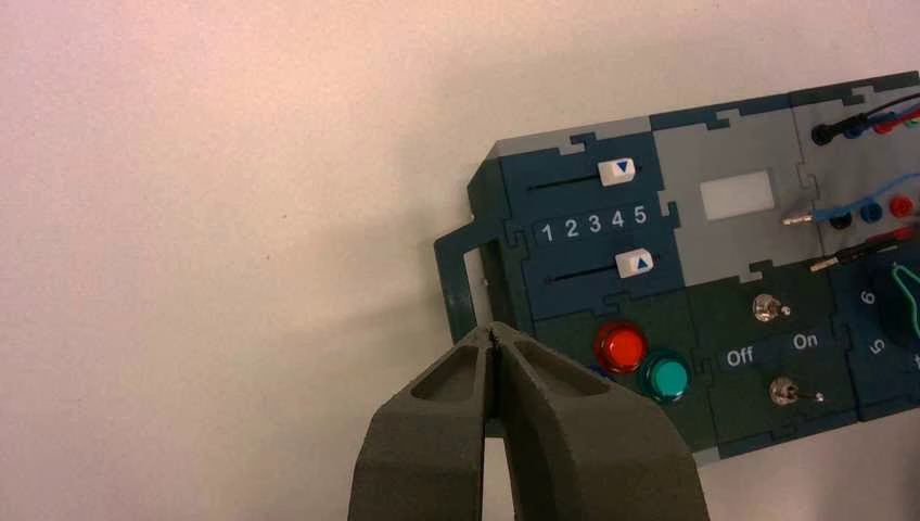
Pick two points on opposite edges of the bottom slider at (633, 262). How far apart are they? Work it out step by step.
Actual size ≈ 2.0 cm
Opposite edges: (618, 267), (652, 257)
Apparent size = √((652 - 618)² + (267 - 257)²) = 35 px
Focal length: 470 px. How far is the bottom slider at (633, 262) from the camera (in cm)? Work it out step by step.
Distance from the camera = focal length · actual size / apparent size = 470 · 2.0 / 35 = 26.9 cm
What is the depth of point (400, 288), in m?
0.36
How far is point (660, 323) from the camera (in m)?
0.29
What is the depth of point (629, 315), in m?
0.28
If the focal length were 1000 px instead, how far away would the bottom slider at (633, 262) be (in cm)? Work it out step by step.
Distance from the camera = focal length · actual size / apparent size = 1000 · 2.0 / 35 = 57.1 cm
